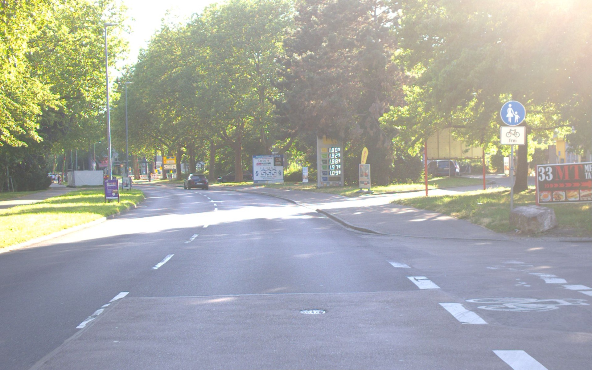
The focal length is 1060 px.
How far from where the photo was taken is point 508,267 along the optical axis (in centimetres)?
1631

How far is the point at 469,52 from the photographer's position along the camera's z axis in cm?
3337

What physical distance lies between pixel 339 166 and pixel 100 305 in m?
59.6

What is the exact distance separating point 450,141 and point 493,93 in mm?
14791

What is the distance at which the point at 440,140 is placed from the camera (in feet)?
148

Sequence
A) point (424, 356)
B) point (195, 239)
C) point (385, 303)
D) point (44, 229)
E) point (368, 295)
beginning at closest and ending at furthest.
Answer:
point (424, 356) < point (385, 303) < point (368, 295) < point (195, 239) < point (44, 229)

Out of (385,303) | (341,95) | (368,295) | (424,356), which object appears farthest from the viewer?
(341,95)

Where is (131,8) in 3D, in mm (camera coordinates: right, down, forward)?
(-11178, -11768, 72449)

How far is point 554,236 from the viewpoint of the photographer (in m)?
22.9

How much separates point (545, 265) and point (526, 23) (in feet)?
54.3

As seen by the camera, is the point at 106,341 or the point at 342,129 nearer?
the point at 106,341

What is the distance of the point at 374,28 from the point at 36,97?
20.5 m

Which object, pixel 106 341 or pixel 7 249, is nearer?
pixel 106 341

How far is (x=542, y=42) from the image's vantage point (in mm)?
28860

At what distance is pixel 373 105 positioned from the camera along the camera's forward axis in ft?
215

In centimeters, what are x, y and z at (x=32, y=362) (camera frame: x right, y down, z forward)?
(-213, 147, 860)

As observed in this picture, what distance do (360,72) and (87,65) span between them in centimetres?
1932

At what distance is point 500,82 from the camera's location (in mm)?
31168

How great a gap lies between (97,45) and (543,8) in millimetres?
45109

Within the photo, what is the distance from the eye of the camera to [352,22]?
65.3 meters

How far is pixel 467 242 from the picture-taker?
2264 centimetres

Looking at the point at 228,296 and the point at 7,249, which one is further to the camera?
the point at 7,249

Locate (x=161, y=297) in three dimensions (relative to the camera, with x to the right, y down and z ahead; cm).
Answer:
(-162, 142, 1295)
